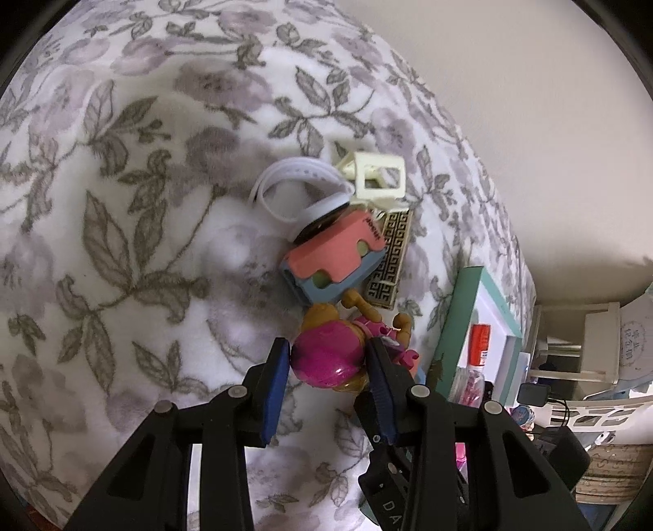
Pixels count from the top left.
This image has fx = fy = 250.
From the viewpoint of this photo, the point at (224,201) is 5.3 inches away.
The distance between the lens and the point at (427,165) is 9.4 inches.
The camera sees the point at (366,275) at a depth of 6.6 inches.
